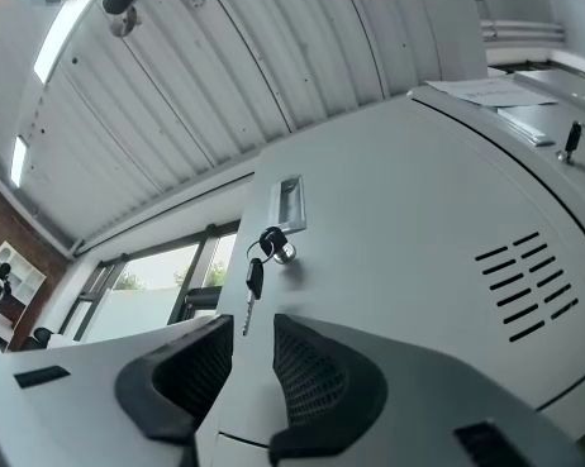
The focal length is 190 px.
(1) Please tell me the depth of point <81, 204> as seen from the camera. (Unit: m) Answer in JSON.
Solution: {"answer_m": 1.69}
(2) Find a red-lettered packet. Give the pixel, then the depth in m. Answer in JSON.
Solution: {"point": null, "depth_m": null}
(3) I'd like to know the distance between point <203, 191> and the lock located at <286, 246>. (Unit: m) Answer in JSON.
Solution: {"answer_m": 1.55}
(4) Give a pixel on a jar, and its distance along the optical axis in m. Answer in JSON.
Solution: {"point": null, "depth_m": null}
